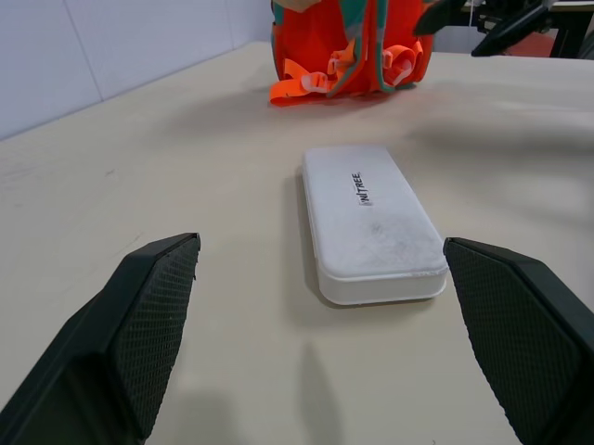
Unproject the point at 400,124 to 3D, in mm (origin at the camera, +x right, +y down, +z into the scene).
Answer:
(123, -119, 434)

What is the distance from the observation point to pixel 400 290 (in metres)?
0.195

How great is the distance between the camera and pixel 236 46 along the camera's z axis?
84.1 centimetres

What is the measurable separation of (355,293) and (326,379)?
0.047 m

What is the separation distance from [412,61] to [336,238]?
34.6 centimetres

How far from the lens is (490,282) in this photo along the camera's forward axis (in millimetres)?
80

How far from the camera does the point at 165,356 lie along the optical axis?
0.077m

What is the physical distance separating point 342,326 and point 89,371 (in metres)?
0.153

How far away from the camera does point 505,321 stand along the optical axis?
0.248 feet

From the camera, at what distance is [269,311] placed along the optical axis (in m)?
0.208

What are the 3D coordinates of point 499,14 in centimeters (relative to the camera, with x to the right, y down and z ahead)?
(17.7, -18.4, 31.5)

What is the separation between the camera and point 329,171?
278mm

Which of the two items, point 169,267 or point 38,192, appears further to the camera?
point 38,192

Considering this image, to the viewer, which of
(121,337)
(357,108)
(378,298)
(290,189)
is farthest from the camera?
(357,108)

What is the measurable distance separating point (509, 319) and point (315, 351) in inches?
4.94

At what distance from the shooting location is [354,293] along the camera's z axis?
0.196 meters

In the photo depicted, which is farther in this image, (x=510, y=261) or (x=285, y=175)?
(x=285, y=175)

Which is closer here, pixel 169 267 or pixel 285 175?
pixel 169 267

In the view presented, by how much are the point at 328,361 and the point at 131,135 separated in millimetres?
389

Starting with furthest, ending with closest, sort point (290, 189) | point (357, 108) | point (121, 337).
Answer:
point (357, 108)
point (290, 189)
point (121, 337)

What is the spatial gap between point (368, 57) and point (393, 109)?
7.2 centimetres

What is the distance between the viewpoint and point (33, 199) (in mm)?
333

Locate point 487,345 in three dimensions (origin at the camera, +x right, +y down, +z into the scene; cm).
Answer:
(4.3, 2.8, 8.2)
